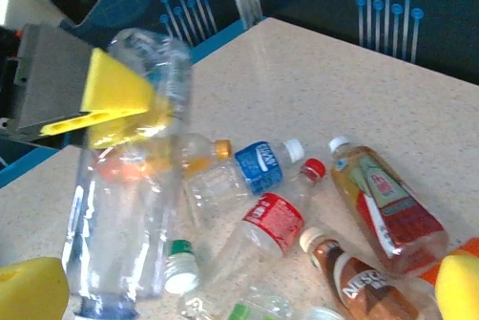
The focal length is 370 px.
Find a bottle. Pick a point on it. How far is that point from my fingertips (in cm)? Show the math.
Where the fingertips would meet: at (250, 275), depth ≈ 9.3 cm
Bottle: at (407, 238), depth ≈ 35.4 cm
Ahead = object depth − fingertip depth = 35.4 − 9.3 = 26.1 cm
Right of the fingertips ≈ 15.4 cm
Down from the fingertips ≈ 6.2 cm
Straight-line distance = √(ahead² + right² + down²) = √(26.1² + 15.4² + 6.2²) = 30.9 cm
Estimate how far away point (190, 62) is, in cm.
23.6
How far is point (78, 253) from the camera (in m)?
0.201
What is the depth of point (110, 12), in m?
0.735
